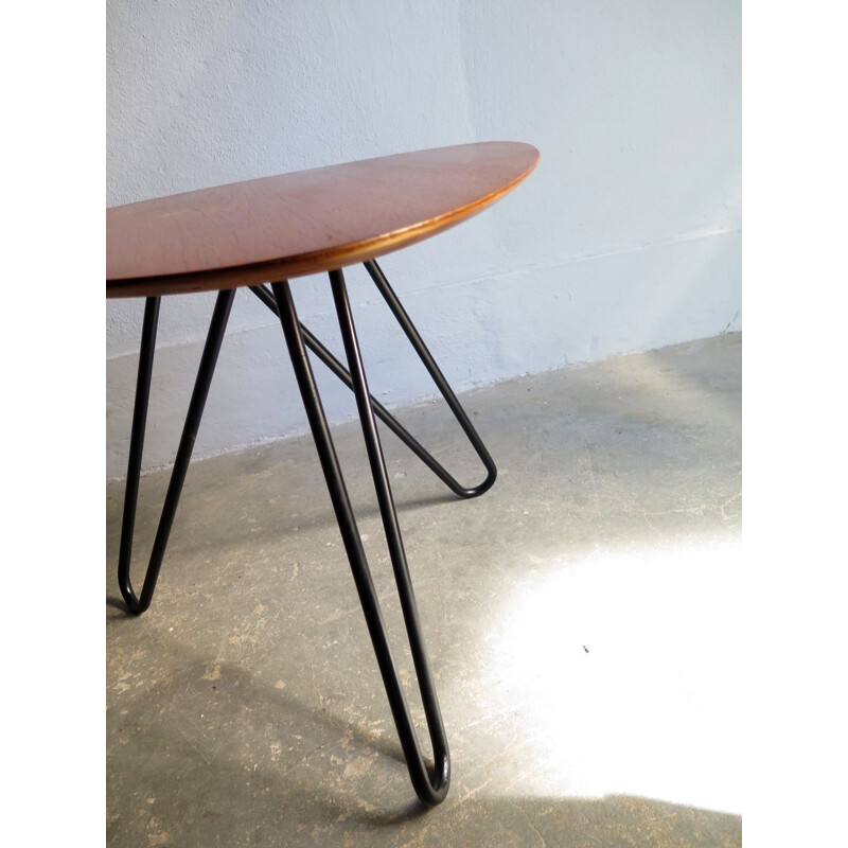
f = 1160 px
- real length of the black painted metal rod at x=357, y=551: 41 cm
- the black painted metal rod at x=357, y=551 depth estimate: 86 cm
